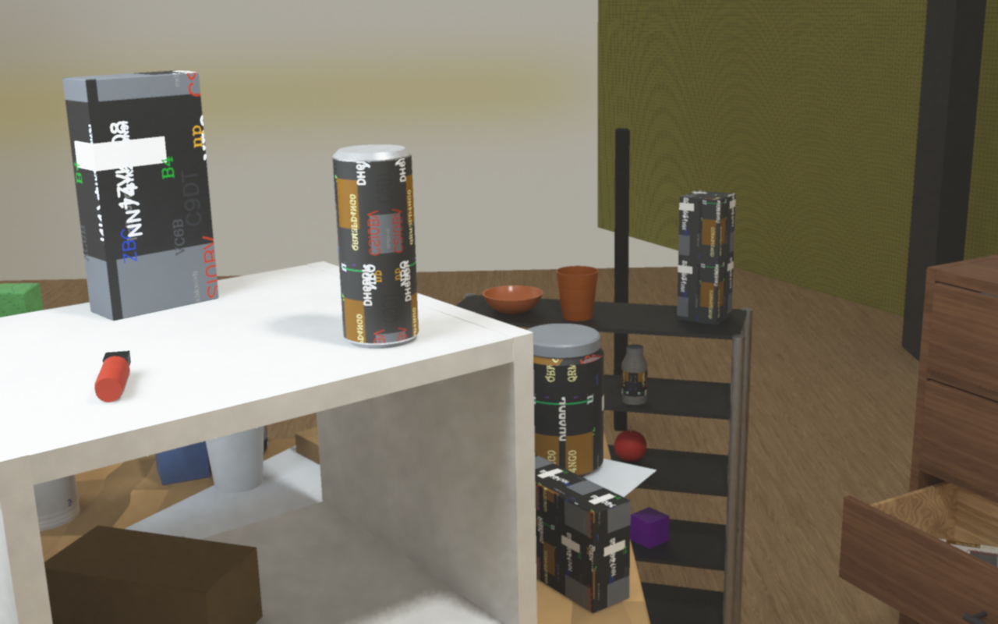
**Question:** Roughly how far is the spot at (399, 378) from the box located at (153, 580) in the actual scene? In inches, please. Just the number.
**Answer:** 9.9

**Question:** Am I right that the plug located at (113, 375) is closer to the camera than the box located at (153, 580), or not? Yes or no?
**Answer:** yes

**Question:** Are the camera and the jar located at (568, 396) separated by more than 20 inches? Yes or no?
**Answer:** yes

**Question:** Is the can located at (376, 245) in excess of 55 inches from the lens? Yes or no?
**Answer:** no

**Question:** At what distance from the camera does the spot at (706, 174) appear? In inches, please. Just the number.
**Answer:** 221.3

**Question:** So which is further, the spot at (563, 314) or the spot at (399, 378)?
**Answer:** spot at (563, 314)

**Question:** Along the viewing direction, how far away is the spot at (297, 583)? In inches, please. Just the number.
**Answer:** 37.3

